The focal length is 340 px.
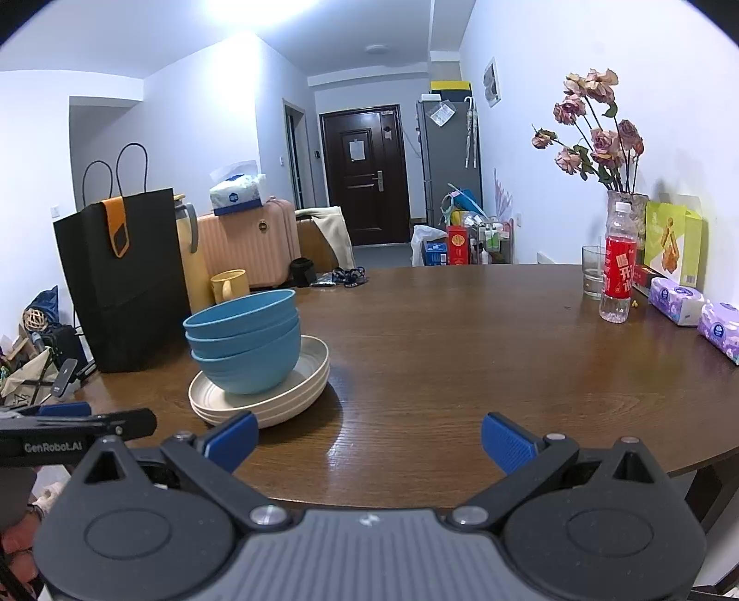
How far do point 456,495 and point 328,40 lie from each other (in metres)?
4.422

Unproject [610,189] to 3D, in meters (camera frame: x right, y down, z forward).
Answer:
(0.649, -0.389, 0.705)

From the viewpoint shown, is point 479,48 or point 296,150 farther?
point 296,150

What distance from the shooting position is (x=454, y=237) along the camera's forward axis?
85.86 inches

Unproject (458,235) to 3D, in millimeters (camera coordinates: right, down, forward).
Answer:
(571, -649, 2164)

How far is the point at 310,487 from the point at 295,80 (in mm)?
4807

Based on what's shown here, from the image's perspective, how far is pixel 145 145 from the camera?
8.755 ft

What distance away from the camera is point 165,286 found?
0.653 meters

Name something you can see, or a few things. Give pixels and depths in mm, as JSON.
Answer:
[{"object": "red-labelled bottle", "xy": [617, 268], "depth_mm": 497}]

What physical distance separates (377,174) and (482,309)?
4.824m

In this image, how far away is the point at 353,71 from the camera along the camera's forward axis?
3882mm

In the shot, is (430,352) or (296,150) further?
(296,150)

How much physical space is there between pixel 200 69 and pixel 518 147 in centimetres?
304.4

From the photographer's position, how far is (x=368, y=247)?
17.111 ft

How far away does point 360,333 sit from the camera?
611 millimetres

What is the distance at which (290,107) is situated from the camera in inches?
137.25

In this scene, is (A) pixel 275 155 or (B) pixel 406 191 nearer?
(A) pixel 275 155

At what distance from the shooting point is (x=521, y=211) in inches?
76.95
